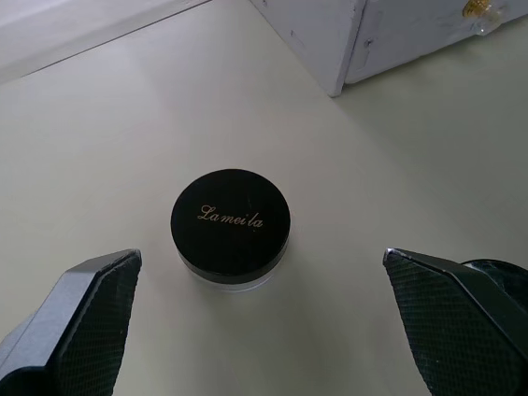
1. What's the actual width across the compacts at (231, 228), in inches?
Approx. 2.0 inches
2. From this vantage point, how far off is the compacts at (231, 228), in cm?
Approx. 15.3 centimetres
